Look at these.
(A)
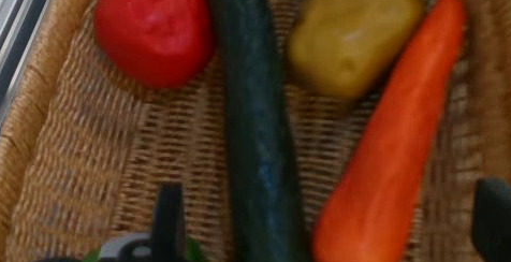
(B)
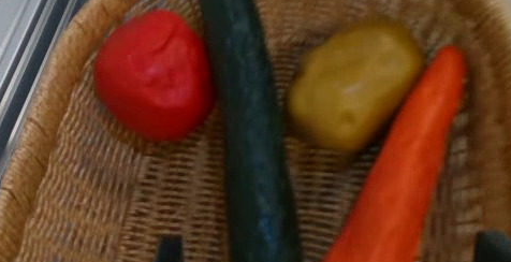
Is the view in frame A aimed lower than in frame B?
Yes
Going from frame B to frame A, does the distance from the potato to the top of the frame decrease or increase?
Decrease
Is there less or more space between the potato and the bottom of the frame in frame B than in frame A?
Less
